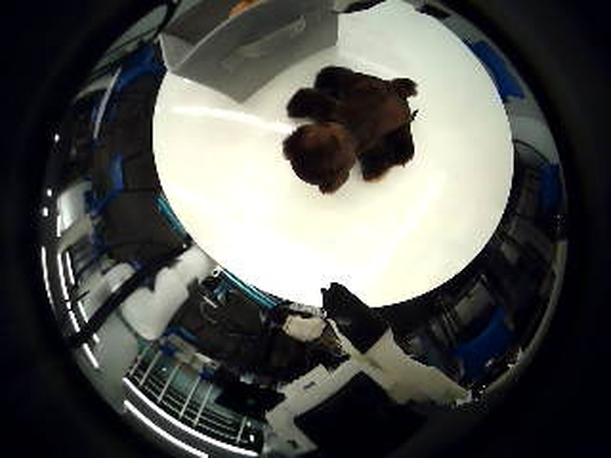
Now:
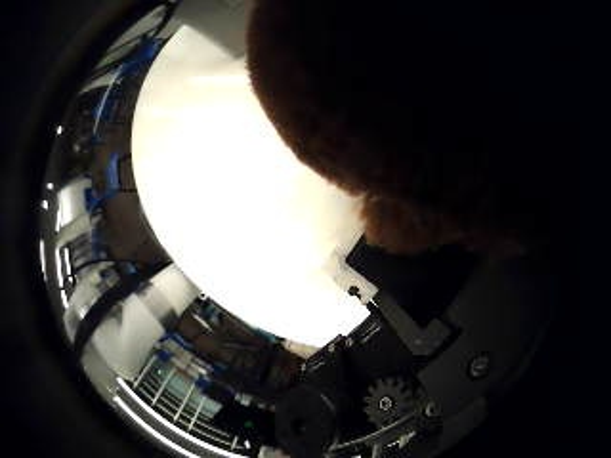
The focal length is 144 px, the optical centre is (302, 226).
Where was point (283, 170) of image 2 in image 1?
[275, 179]
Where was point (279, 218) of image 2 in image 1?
[274, 207]
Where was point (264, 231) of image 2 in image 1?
[265, 215]
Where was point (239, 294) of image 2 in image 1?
[248, 261]
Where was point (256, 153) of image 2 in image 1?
[260, 169]
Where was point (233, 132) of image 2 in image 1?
[245, 156]
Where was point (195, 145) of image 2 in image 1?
[219, 162]
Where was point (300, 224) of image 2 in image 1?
[286, 210]
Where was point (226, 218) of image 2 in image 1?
[241, 208]
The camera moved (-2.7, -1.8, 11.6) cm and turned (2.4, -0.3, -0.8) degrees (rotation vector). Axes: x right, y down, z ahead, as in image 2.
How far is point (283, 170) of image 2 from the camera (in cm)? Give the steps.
Match in image 1: (275, 179)
Lens distortion: small
With the camera's turn undone = (275, 179) rotated by (-2.4, 0.3, 0.8) degrees = (277, 185)
Parallax in y = 185 - 170 = 15 px
Pixels from centre = 185 - 226 = -41 px
Depth = (focal length * move down - pixels from centre * move ahead) / parallax = (144 * (-1.8) - (-41) * 11.6) / 15 = (-259.2 - (-475.6)) / 15 = 216.4 / 15 = 14.4 cm
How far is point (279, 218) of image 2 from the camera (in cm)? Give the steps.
Match in image 1: (274, 207)
Lens distortion: small
With the camera's turn undone = (274, 207) rotated by (-2.4, 0.3, 0.8) degrees = (275, 213)
Parallax in y = 213 - 218 = -5 px, too small to triangulate
Estimated depth ~ 16.1 cm
